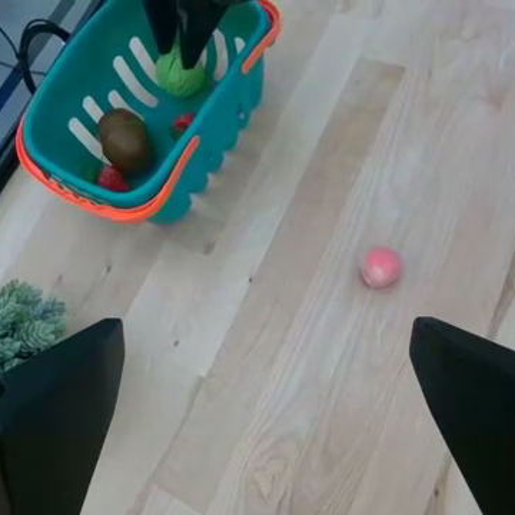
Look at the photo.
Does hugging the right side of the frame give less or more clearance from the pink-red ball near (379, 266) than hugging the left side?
less
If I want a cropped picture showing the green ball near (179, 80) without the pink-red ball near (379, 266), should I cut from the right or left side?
right
